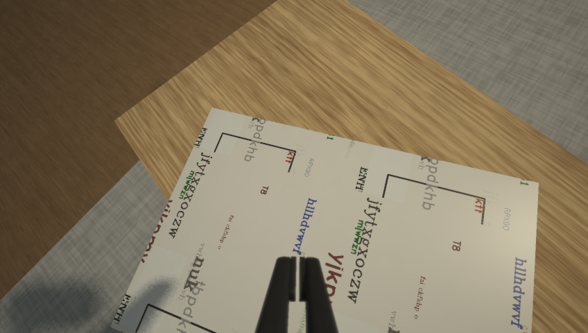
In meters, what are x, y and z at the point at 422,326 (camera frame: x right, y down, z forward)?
(0.092, 0.114, 0.195)

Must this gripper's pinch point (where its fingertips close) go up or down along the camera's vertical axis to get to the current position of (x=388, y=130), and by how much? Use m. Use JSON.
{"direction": "up", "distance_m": 0.064}

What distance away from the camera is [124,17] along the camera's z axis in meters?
1.670

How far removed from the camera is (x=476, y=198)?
220 mm

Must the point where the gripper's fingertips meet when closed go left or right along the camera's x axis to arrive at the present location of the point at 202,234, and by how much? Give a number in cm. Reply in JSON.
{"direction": "left", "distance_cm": 8.1}

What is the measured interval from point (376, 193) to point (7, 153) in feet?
6.469

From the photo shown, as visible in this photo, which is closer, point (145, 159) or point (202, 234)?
point (202, 234)

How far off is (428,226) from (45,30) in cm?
242.6

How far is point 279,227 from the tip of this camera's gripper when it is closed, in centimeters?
14.4

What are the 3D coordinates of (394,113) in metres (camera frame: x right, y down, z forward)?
(0.093, -0.049, 0.254)

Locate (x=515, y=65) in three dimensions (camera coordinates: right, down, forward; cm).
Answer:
(20.8, -9.5, 25.6)

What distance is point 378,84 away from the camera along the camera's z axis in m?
0.267

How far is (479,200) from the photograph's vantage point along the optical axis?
219 mm

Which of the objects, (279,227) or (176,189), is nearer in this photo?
(279,227)

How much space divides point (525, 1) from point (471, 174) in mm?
204

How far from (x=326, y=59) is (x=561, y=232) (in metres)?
0.246

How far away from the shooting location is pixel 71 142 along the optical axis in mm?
1398

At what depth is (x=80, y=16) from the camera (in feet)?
5.651

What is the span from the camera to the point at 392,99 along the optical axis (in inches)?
10.22

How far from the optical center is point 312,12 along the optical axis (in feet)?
1.015

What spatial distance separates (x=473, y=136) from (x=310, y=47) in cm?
18.0

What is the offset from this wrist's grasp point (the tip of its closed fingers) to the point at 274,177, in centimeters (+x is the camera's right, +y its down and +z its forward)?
(-1.9, -2.1, 15.7)

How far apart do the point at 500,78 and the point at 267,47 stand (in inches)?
9.07

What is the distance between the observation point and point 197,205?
0.810 feet
